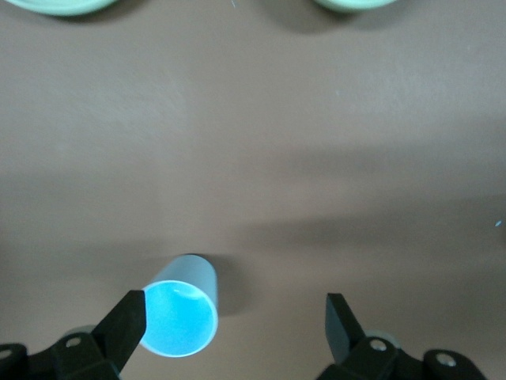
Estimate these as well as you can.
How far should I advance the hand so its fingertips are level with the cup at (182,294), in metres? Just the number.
0.181
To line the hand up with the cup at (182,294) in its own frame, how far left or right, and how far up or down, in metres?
0.074 to the left; 0.070 down
